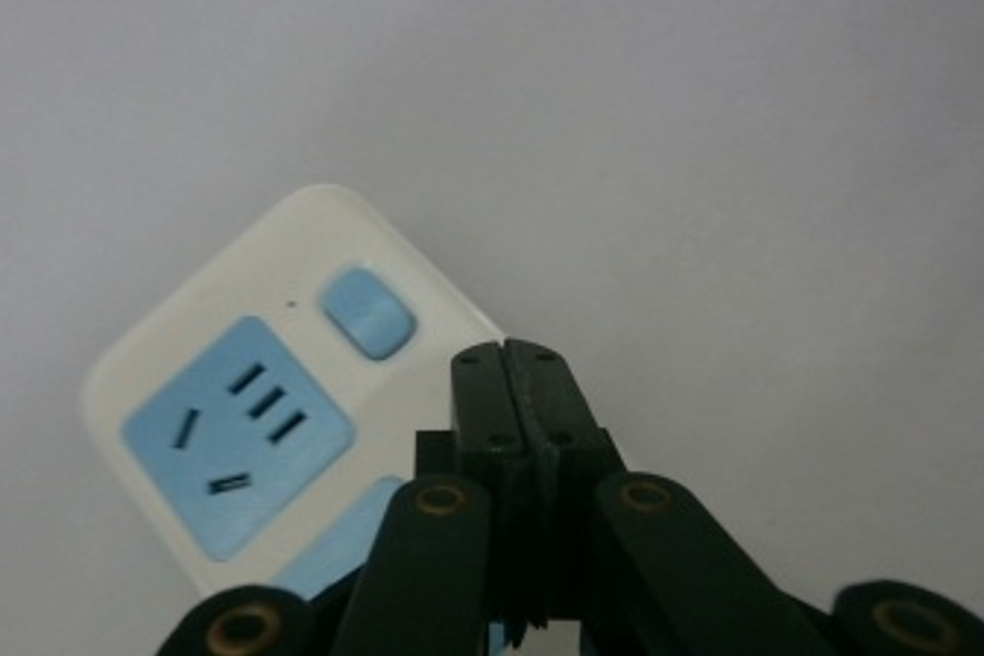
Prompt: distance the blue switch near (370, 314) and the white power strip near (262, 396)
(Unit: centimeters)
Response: Approximately 2.5 cm.

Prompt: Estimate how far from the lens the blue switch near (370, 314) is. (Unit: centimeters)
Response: I'd say 12.0 cm.

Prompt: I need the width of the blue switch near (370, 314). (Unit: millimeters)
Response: About 12 mm across.

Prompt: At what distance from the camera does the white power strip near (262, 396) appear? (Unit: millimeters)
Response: It's roughly 119 mm from the lens.

